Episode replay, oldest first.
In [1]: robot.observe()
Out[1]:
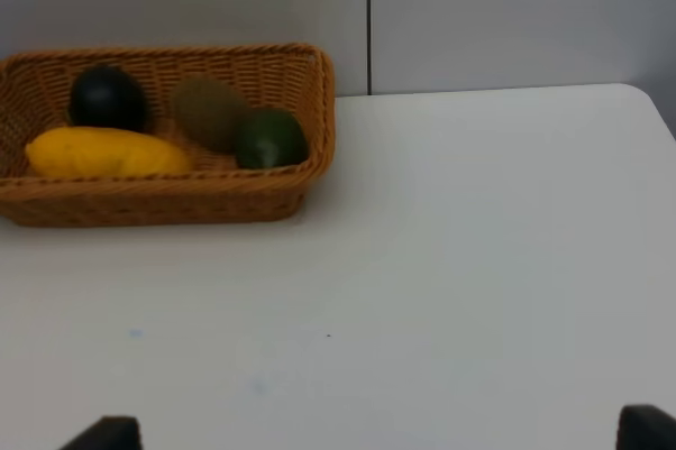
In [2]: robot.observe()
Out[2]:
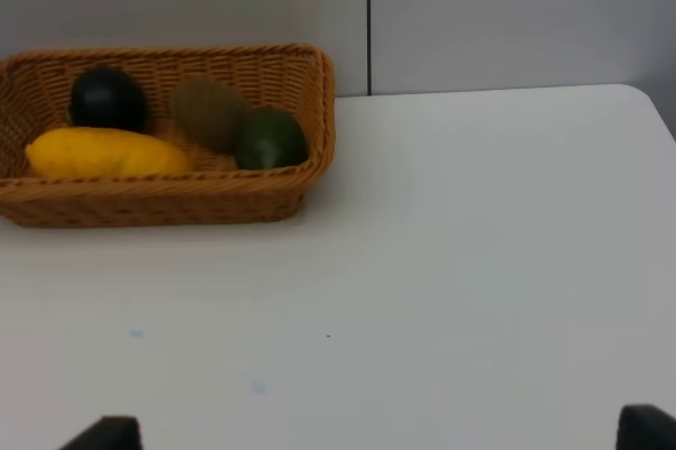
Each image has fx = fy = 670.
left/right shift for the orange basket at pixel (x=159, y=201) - 0.144m left
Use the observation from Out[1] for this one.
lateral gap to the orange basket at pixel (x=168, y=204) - 0.139m left
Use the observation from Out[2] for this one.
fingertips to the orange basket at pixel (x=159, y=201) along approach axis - 0.364m
